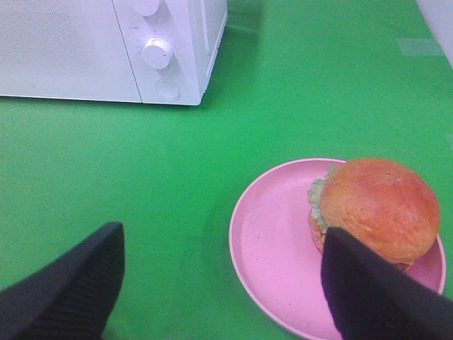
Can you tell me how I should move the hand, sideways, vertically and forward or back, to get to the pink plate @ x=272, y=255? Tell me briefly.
2.1 inches right, 6.2 inches down and 8.3 inches forward from the fingertips.

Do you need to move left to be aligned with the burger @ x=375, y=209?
no

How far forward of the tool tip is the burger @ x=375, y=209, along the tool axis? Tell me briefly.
Approx. 5.8 inches.

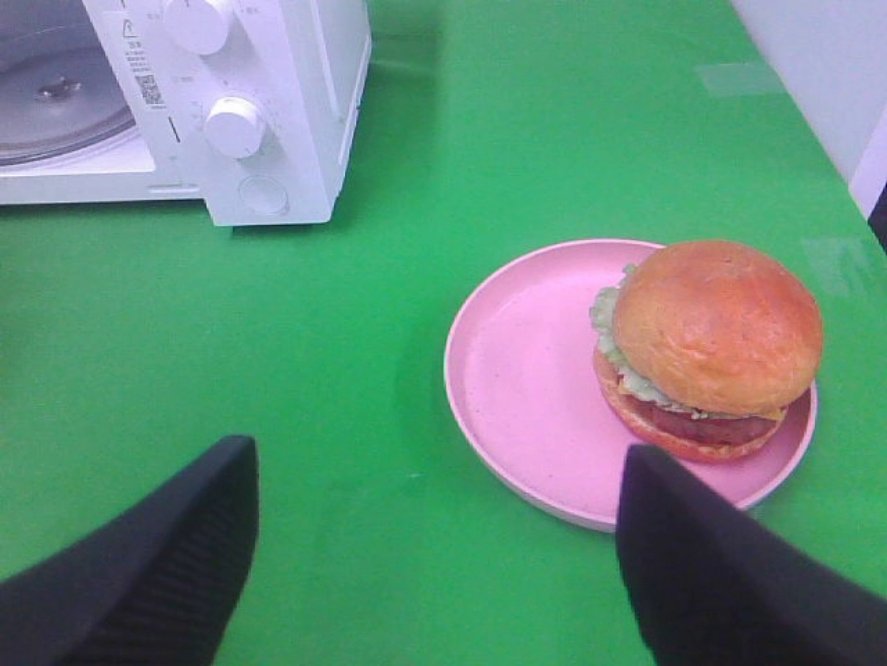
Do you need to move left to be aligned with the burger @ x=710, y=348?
no

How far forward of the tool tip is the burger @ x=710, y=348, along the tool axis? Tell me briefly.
Approx. 7.9 inches.

